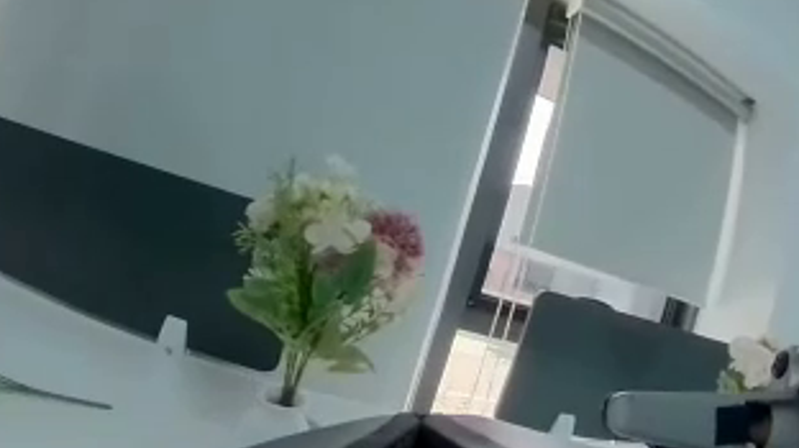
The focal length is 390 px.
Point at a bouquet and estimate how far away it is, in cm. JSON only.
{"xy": [331, 272], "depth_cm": 27.0}
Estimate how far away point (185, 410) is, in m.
0.39
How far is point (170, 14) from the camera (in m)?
0.64
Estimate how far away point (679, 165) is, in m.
0.94
